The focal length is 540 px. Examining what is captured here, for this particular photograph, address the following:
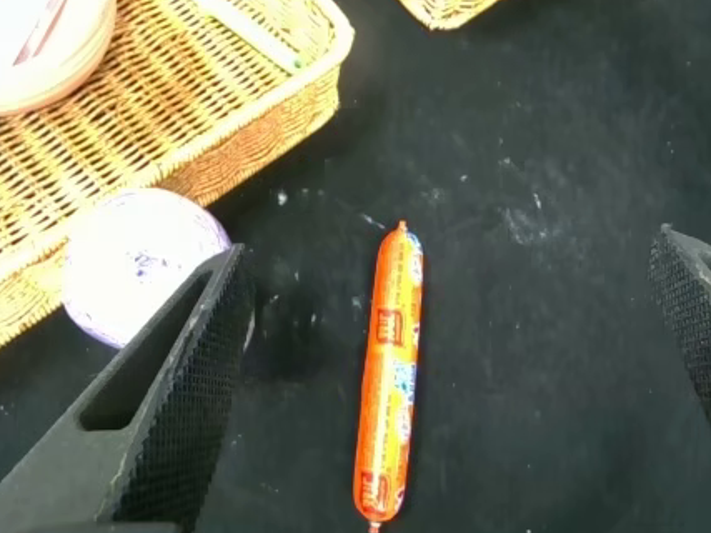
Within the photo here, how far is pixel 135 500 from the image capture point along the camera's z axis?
0.076 m

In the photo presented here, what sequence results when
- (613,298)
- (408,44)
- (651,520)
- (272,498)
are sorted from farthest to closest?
(408,44), (613,298), (651,520), (272,498)

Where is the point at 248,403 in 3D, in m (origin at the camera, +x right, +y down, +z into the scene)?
(-0.059, 0.078, 0.310)

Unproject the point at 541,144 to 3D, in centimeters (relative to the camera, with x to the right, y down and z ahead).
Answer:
(13.9, -9.1, 38.9)

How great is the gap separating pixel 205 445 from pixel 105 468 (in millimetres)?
28

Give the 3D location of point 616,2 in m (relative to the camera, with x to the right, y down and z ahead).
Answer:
(0.225, -0.227, 0.441)

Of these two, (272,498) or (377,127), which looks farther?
(377,127)

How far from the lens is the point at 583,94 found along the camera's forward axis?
40.8 cm

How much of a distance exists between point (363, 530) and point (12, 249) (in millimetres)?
247

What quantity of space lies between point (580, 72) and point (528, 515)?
1.082ft

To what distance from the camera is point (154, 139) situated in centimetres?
34.3

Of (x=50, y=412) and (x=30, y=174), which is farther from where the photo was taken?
(x=30, y=174)

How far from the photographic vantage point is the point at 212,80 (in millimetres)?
360

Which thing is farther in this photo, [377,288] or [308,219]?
[308,219]

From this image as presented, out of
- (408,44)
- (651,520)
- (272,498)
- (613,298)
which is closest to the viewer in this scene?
(272,498)

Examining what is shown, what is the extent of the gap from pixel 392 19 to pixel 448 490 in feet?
1.089

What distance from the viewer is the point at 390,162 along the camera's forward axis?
0.368 meters

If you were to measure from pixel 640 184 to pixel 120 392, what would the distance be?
40.3 centimetres

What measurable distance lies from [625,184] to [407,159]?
169 mm

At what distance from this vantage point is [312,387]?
0.317 meters

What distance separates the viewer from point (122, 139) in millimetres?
340

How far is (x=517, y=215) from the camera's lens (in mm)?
369

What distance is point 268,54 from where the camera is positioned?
0.361 meters
